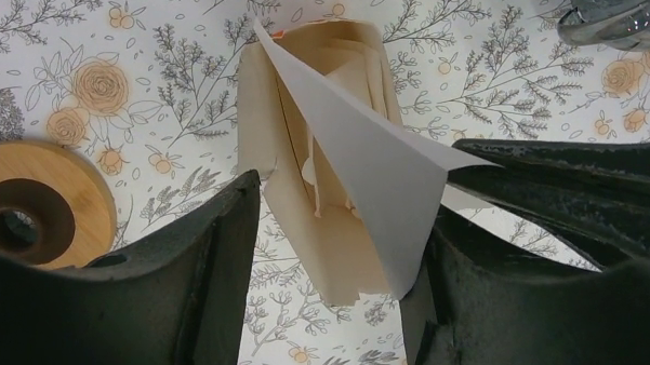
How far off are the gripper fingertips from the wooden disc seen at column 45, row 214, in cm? 25.4 cm
